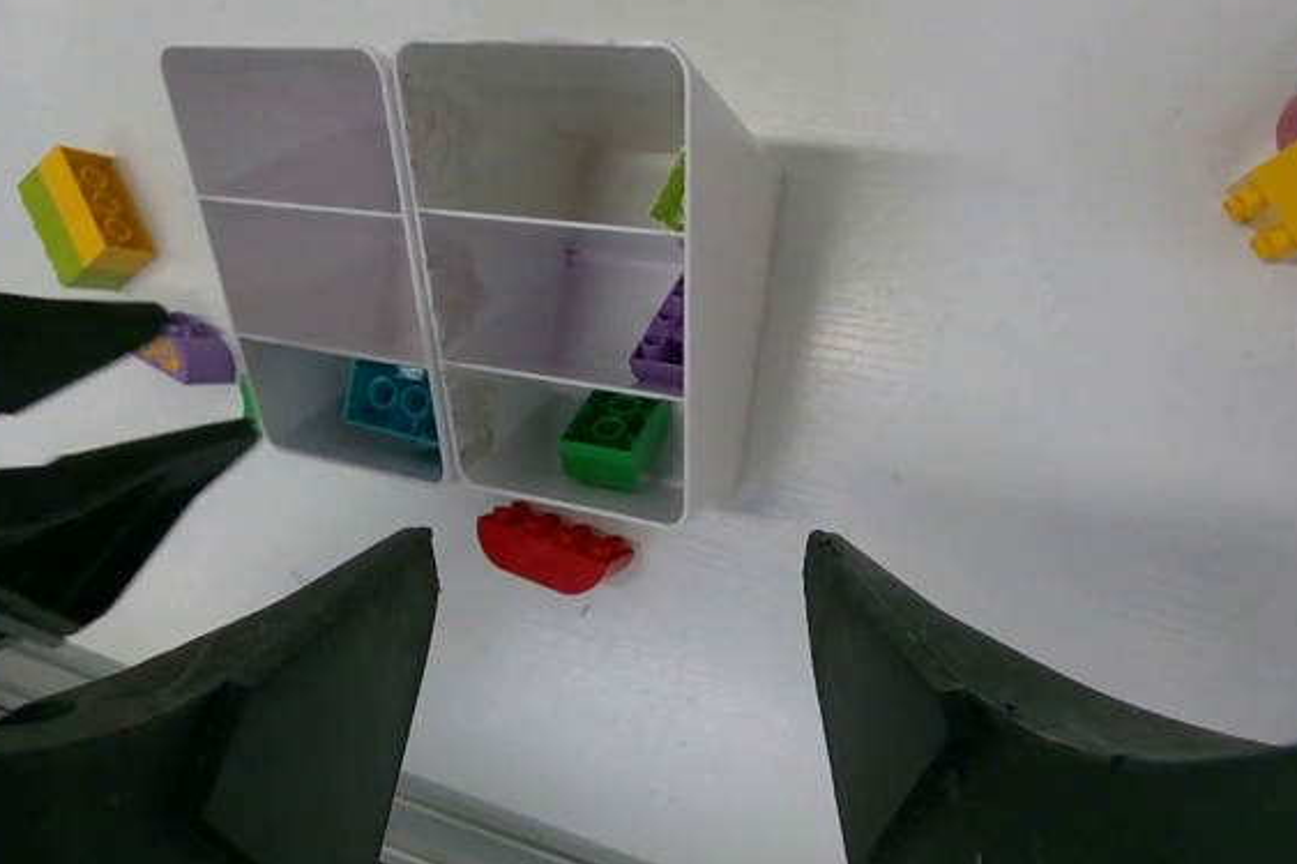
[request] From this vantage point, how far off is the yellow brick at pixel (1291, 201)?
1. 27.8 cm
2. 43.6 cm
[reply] 1.
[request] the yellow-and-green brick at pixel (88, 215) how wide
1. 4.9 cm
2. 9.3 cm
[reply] 1.
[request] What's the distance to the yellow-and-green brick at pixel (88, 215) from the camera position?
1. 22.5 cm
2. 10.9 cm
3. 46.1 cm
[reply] 3.
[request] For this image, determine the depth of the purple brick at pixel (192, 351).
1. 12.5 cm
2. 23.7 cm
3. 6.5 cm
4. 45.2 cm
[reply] 4.
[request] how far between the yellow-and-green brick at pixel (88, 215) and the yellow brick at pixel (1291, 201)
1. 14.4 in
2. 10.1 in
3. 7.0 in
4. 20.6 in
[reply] 4.
